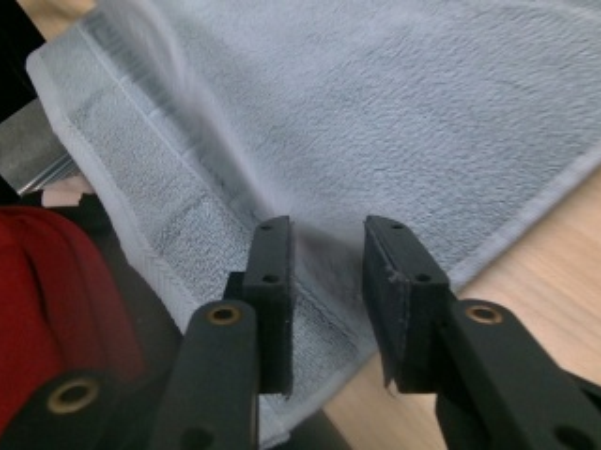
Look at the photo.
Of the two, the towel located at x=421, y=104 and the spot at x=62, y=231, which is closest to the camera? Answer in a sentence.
Looking at the towel located at x=421, y=104 and the spot at x=62, y=231, the camera sits closer to the towel located at x=421, y=104.

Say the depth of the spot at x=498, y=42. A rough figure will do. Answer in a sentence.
The depth of the spot at x=498, y=42 is 20 cm.

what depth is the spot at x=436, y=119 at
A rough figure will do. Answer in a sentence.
In this image, the depth of the spot at x=436, y=119 is roughly 19 cm.

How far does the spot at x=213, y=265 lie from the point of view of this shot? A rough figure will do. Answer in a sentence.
The camera is separated from the spot at x=213, y=265 by 19 cm.

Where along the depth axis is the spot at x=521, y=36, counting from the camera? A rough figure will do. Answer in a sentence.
The estimated depth of the spot at x=521, y=36 from the camera is 20 cm.

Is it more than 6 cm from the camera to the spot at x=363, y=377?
Yes.

